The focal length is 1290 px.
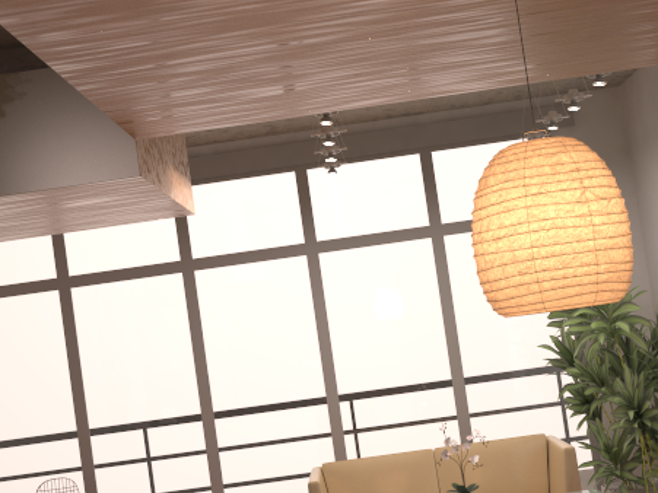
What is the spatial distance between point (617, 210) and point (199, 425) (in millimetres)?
7472

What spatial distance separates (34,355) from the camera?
410 inches

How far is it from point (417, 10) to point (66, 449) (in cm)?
699

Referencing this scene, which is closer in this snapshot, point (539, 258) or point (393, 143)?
point (539, 258)

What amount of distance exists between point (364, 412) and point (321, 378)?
1.42ft

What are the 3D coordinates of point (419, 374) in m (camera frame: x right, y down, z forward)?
(0.73, 1.03, 10.36)

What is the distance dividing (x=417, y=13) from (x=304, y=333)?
6271 mm

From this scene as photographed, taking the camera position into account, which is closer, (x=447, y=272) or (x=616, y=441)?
(x=616, y=441)

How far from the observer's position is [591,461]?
30.9ft

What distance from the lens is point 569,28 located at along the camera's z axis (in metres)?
4.91

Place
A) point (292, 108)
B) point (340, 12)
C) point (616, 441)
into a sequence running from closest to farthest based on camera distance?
1. point (340, 12)
2. point (292, 108)
3. point (616, 441)

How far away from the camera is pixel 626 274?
3286 mm

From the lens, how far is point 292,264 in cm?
1043

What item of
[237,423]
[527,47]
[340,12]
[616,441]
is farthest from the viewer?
[237,423]

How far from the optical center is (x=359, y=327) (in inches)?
409

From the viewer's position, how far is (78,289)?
10.4m

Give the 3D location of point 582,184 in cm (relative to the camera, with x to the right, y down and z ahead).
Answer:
(63, -15, 323)

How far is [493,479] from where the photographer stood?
904 centimetres

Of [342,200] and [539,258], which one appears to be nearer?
[539,258]

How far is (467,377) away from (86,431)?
10.2 ft

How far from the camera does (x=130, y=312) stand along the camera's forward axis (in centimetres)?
1042

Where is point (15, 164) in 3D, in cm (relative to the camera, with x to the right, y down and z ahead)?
(-148, -39, 606)

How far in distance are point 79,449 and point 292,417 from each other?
1.75 meters
